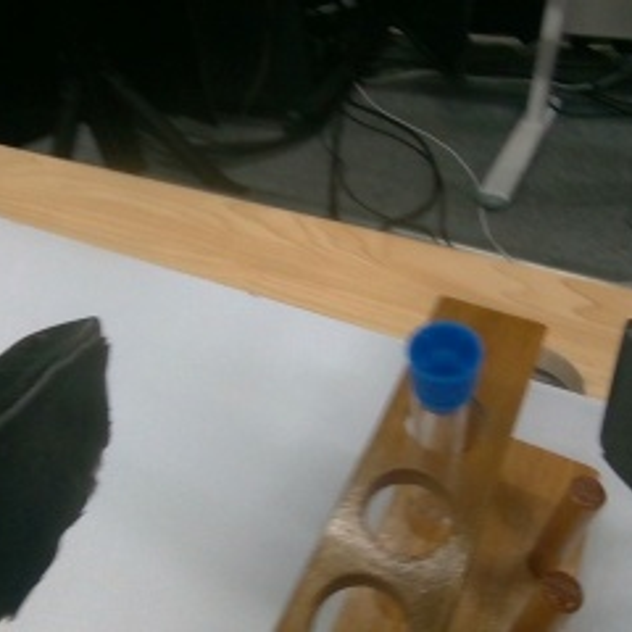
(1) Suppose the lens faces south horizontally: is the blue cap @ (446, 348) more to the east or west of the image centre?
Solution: West
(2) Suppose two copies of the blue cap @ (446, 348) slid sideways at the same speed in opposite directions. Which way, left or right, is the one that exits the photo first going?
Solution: Right
